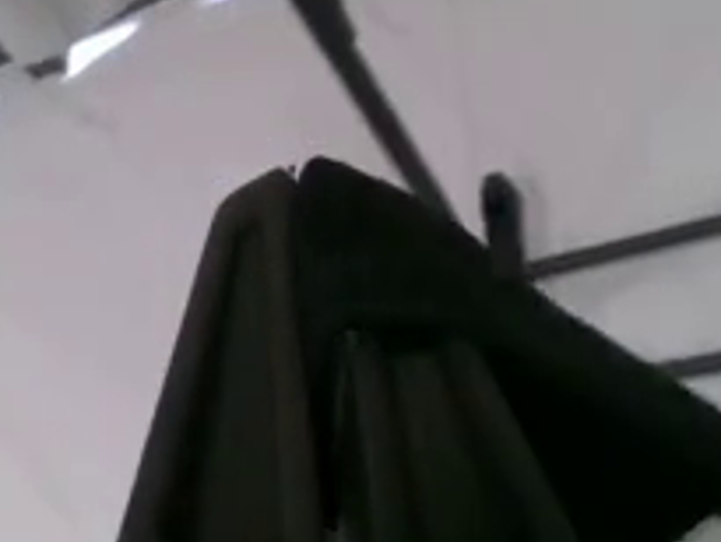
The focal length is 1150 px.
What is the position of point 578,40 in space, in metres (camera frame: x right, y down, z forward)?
(0.254, -0.276, 1.402)

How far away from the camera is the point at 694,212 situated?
1.21m

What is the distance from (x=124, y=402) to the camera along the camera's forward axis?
1.36 metres

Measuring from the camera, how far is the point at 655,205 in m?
1.24

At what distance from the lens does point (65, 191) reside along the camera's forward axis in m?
1.60

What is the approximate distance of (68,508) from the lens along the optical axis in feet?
4.27

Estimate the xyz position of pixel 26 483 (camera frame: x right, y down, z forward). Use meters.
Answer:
(-0.405, 0.258, 1.345)

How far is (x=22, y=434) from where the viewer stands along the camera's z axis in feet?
4.56

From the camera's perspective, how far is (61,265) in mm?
1519

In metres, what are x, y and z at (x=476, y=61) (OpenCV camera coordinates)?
(0.139, -0.260, 1.445)

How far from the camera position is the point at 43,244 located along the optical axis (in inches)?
61.41

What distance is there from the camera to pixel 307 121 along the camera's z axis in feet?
4.91
